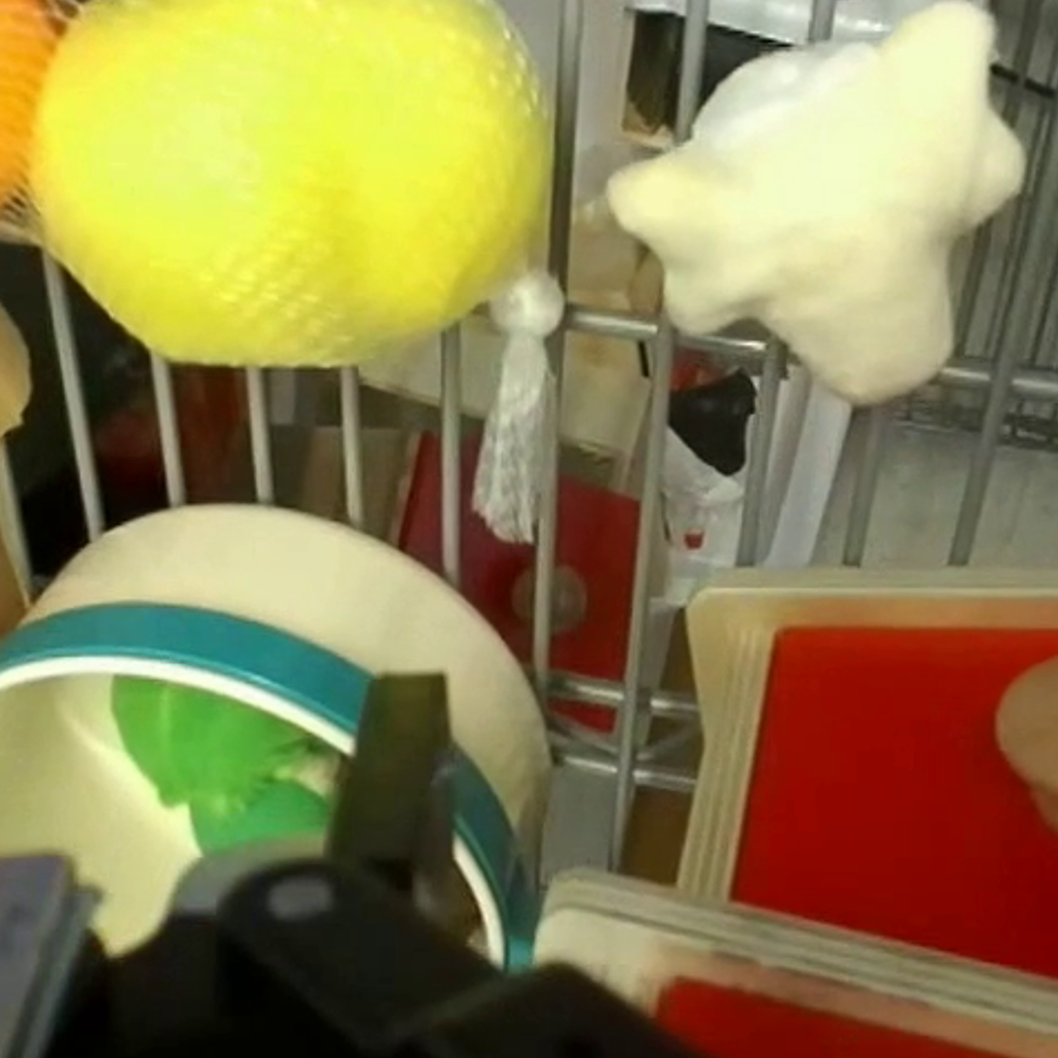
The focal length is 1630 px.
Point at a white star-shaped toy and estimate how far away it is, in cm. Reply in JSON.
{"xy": [820, 201], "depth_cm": 24.0}
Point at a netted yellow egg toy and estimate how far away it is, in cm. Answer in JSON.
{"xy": [297, 154], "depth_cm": 23.3}
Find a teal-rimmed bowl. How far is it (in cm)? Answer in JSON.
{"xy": [54, 782], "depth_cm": 36.5}
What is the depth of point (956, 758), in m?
0.28
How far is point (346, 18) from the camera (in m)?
0.23
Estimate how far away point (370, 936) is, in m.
0.11
